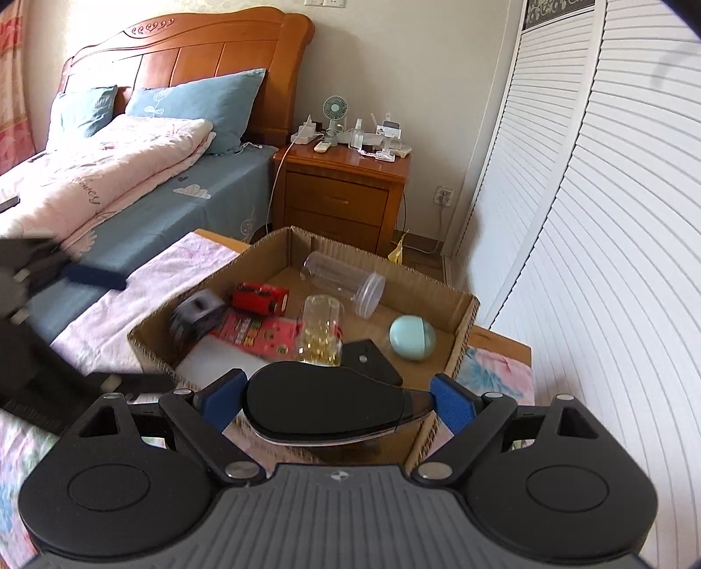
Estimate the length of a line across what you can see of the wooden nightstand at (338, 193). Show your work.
Physical size: about 44.3 cm
Endpoints: (277, 181), (399, 206)
Size in pixels = sqrt((399 - 277)^2 + (206 - 181)^2) = 125 px
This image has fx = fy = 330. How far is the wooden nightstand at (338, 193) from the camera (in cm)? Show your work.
Depth = focal length * physical size / size in pixels = 330 * 44.3 / 125 = 117.0 cm
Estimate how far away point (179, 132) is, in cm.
89.7
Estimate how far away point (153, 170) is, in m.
0.800
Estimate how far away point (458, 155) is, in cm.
126.8
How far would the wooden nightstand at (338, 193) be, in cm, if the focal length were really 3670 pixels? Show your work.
Depth = focal length * physical size / size in pixels = 3670 * 44.3 / 125 = 1300.6 cm
